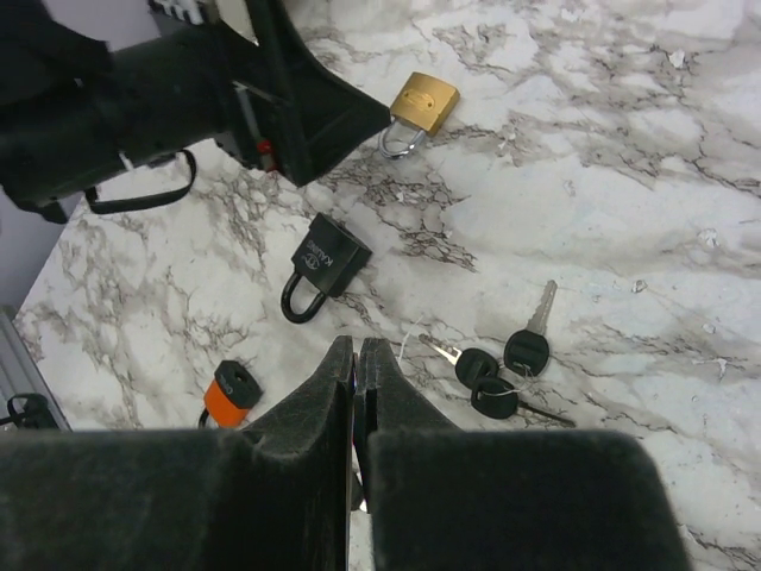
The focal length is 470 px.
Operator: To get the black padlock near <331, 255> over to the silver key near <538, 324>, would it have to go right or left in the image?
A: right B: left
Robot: A
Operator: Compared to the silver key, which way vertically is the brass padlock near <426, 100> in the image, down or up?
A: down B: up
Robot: B
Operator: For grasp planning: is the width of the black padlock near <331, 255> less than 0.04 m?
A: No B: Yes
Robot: A
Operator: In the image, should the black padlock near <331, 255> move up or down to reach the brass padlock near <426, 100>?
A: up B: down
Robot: A
